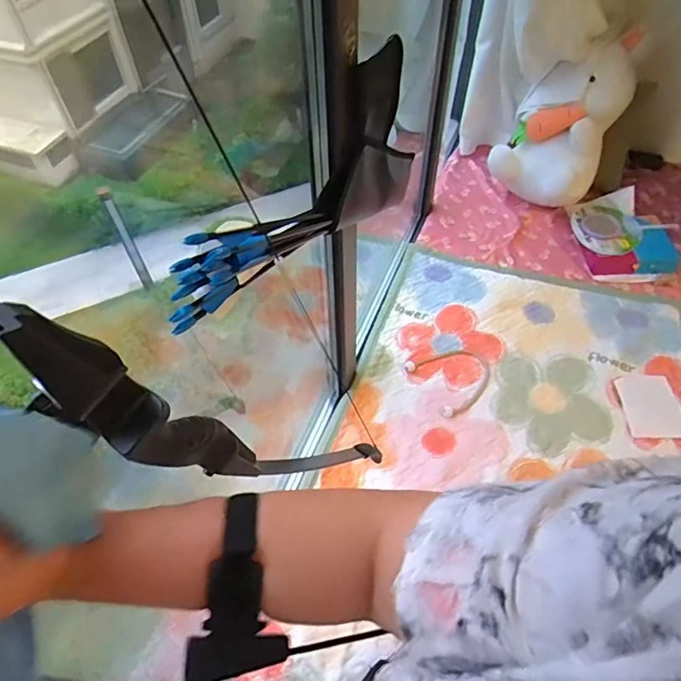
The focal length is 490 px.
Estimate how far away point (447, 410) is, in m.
1.26
